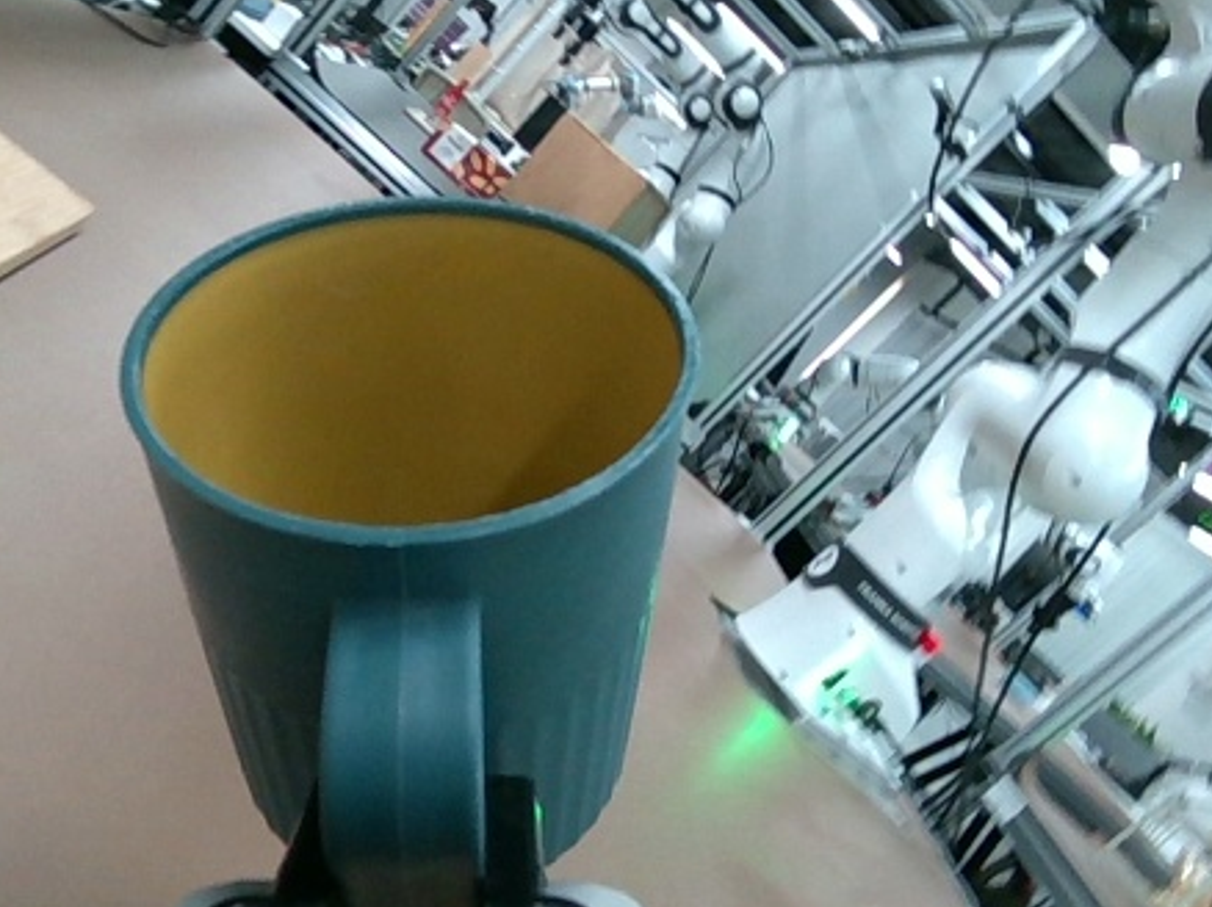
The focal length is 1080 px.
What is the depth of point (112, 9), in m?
1.27
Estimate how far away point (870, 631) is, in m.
1.01
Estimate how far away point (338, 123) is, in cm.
196.9
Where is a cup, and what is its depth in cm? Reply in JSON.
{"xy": [402, 405], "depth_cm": 19.2}
